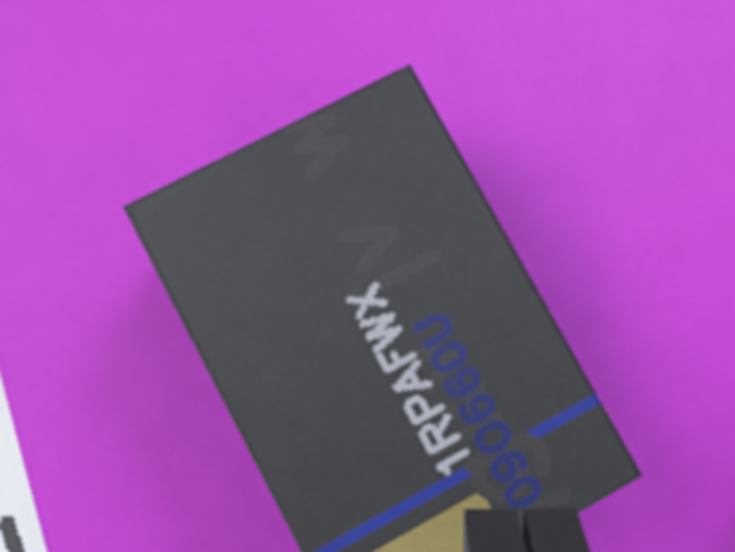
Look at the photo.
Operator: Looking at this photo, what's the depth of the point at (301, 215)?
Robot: 13.2 cm
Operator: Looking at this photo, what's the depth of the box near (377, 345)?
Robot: 12.9 cm
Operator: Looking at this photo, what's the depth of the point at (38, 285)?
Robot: 16.1 cm
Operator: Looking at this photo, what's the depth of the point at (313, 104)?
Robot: 16.6 cm
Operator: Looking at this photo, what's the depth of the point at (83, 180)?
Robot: 16.4 cm
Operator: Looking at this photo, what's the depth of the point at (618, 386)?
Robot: 15.8 cm
